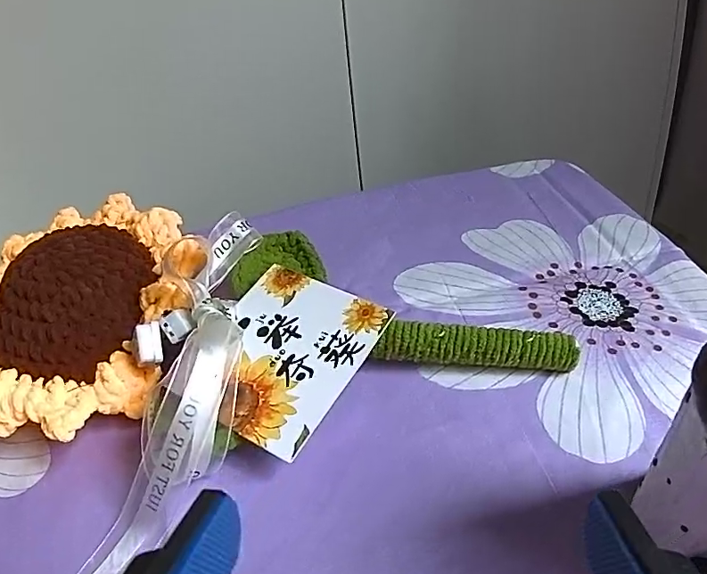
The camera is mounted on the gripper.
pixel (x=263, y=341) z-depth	310 millimeters
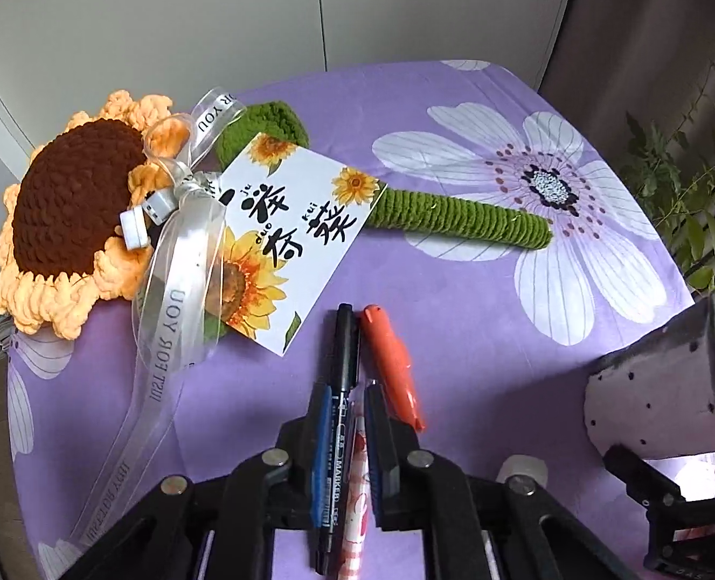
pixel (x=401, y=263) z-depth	192 millimeters
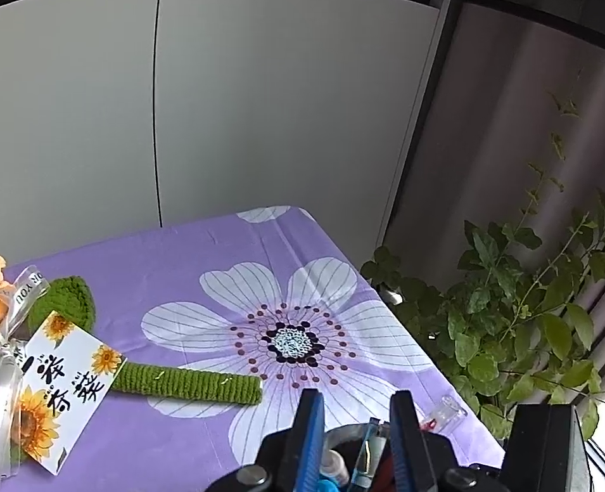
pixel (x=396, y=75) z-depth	717 millimeters
